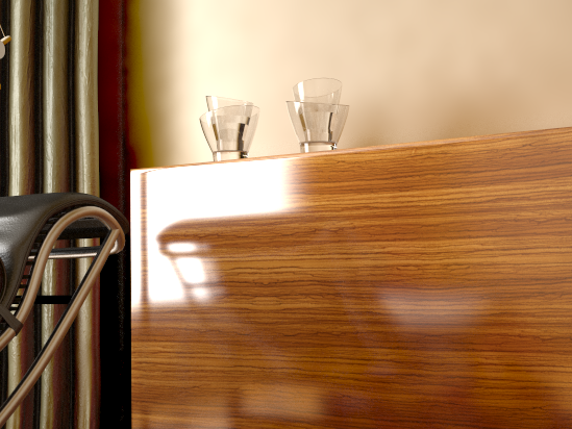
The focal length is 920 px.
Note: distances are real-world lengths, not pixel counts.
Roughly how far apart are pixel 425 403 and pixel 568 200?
50 cm

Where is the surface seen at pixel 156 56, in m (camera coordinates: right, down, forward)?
(-0.40, -0.50, 2.91)

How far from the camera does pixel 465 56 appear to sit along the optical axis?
2310 millimetres

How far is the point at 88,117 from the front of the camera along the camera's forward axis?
2.73m

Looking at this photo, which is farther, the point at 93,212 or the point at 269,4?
the point at 269,4

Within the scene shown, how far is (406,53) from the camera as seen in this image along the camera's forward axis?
2405 mm

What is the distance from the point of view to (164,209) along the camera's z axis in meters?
2.28

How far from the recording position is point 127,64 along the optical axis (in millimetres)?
2976

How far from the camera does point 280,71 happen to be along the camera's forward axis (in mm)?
2634

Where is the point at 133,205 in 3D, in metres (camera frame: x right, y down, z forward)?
(-0.38, -0.02, 2.33)

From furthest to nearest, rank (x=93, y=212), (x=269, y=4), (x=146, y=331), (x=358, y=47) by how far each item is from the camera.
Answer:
(x=269, y=4), (x=358, y=47), (x=146, y=331), (x=93, y=212)

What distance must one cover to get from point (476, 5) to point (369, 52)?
1.07ft

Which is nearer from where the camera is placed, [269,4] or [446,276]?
[446,276]

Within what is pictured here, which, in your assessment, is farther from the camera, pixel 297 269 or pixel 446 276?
pixel 297 269

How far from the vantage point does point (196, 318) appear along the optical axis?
2.21 m

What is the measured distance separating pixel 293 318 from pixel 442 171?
479 mm

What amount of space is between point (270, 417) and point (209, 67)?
1.16 m

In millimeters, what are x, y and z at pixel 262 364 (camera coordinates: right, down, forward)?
(-53, 339, 2095)

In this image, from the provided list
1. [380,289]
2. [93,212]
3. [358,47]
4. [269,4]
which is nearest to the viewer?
[93,212]

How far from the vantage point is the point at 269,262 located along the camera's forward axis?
2093 millimetres

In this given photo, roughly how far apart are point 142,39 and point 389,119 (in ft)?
3.09

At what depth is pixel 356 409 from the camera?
1.95 meters

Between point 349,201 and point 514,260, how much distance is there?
0.39m
